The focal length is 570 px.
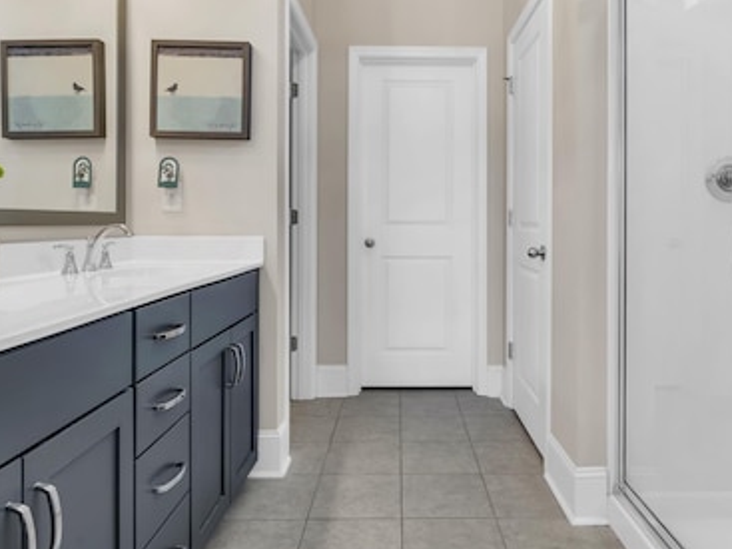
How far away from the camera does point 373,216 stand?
335cm

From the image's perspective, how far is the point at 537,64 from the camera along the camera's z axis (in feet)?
8.04

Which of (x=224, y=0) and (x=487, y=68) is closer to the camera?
(x=224, y=0)

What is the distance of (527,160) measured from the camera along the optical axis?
270 cm

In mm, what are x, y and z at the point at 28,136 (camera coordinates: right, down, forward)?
(-1054, -440, 1855)

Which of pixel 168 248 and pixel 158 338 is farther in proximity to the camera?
pixel 168 248

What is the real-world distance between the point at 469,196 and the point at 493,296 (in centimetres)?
60

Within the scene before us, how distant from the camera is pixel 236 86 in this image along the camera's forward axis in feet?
7.45

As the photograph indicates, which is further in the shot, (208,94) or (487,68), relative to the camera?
(487,68)

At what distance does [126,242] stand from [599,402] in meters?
1.89

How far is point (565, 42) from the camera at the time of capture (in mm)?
2014

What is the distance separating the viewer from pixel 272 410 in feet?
7.85

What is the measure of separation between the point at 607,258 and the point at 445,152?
1.57m

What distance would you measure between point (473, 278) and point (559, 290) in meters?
1.20

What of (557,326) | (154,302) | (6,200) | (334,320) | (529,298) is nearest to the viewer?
(154,302)

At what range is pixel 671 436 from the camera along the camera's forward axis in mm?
1629

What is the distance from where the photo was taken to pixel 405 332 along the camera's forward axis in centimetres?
342

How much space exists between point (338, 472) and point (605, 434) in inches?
41.8

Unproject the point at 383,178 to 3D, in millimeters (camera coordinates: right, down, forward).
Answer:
(113, -570, 3329)

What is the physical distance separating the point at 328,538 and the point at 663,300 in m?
1.30

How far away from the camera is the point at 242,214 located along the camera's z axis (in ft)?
7.71

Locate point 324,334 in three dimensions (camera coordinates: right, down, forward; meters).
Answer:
(-0.23, 0.34, 3.38)

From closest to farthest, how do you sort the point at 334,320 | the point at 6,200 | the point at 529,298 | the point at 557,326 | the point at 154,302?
the point at 154,302
the point at 6,200
the point at 557,326
the point at 529,298
the point at 334,320
